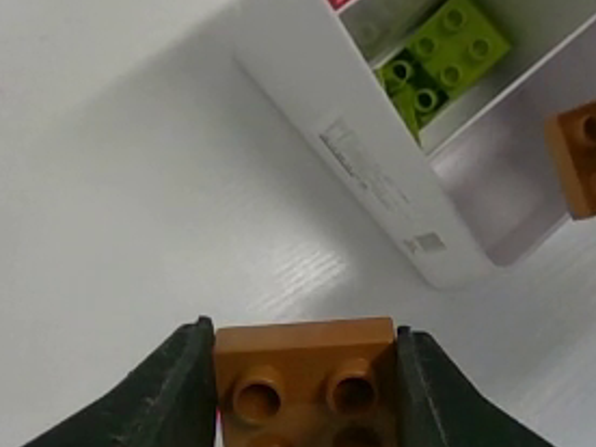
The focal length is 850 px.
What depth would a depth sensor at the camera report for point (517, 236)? ~34.5 centimeters
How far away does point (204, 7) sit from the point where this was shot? ~36.9 centimeters
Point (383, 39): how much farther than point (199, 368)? ~21.5 centimeters
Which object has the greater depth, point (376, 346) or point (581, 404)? point (581, 404)
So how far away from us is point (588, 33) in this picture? ~31.0 centimeters
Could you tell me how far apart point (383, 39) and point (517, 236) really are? ~9.7 centimeters
